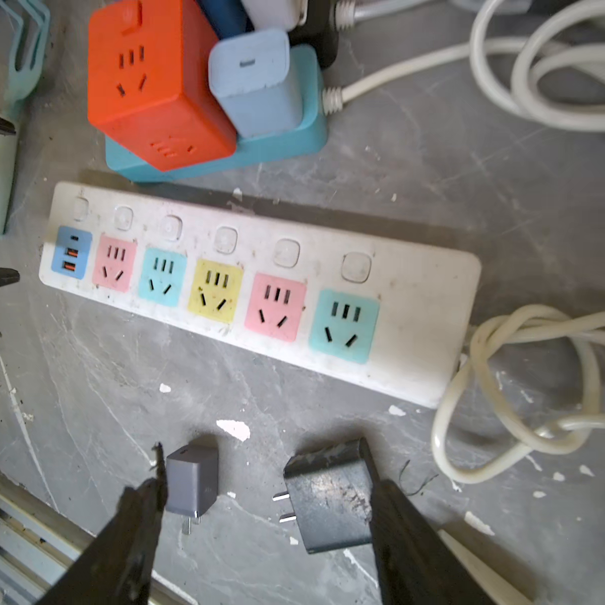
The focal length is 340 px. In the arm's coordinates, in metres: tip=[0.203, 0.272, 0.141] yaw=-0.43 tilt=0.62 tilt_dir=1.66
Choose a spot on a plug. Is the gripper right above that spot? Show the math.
Plug: at (330, 477)
Going straight down, the gripper lands at: (330, 401)
Offset right in the picture ≈ 0.003 m
Offset up in the picture ≈ -0.035 m
Picture right, in the arm's axes = (cos(yaw), sin(yaw)) = (cos(-0.43), sin(-0.43)) = (0.909, -0.417)
Picture up, in the arm's axes = (-sin(yaw), cos(yaw)) = (0.417, 0.909)
Move = offset right * picture right + offset up * picture up = 0.003 * (0.909, -0.417) + (-0.035) * (0.417, 0.909) = (-0.012, -0.033) m
Goal = tip + move = (0.203, 0.272) + (-0.012, -0.033) = (0.191, 0.239) m
Distance to move = sqrt((-0.012)^2 + (-0.033)^2) = 0.035 m
Lined up (within 0.02 m)? 0.035 >= 0.02, so no
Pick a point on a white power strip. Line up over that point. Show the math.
White power strip: at (350, 305)
Going straight down, the gripper lands at: (330, 401)
Offset right in the picture ≈ 0.016 m
Offset up in the picture ≈ 0.056 m
Picture right, in the arm's axes = (cos(yaw), sin(yaw)) = (cos(-0.43), sin(-0.43)) = (0.909, -0.417)
Picture up, in the arm's axes = (-sin(yaw), cos(yaw)) = (0.417, 0.909)
Move = offset right * picture right + offset up * picture up = 0.016 * (0.909, -0.417) + 0.056 * (0.417, 0.909) = (0.038, 0.044) m
Goal = tip + move = (0.203, 0.272) + (0.038, 0.044) = (0.241, 0.316) m
Distance to move = sqrt(0.038^2 + 0.044^2) = 0.058 m
Lined up before moving (within 0.02 m)? 0.058 >= 0.02, so no
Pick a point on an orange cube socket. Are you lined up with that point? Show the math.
Orange cube socket: at (152, 106)
Going straight down, the gripper lands at: (330, 401)
Offset right in the picture ≈ -0.071 m
Offset up in the picture ≈ 0.143 m
Picture right, in the arm's axes = (cos(yaw), sin(yaw)) = (cos(-0.43), sin(-0.43)) = (0.909, -0.417)
Picture up, in the arm's axes = (-sin(yaw), cos(yaw)) = (0.417, 0.909)
Move = offset right * picture right + offset up * picture up = -0.071 * (0.909, -0.417) + 0.143 * (0.417, 0.909) = (-0.005, 0.160) m
Goal = tip + move = (0.203, 0.272) + (-0.005, 0.160) = (0.198, 0.432) m
Distance to move = sqrt((-0.005)^2 + 0.160^2) = 0.160 m
Lined up (within 0.02 m)? 0.160 >= 0.02, so no
